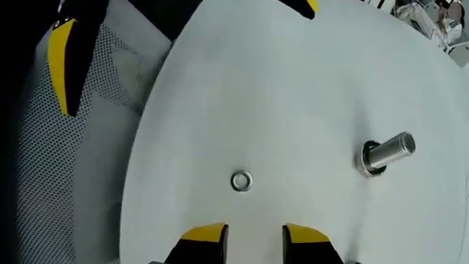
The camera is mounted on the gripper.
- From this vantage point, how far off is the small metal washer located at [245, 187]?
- 0.154 m
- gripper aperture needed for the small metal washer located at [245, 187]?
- 0.019 m
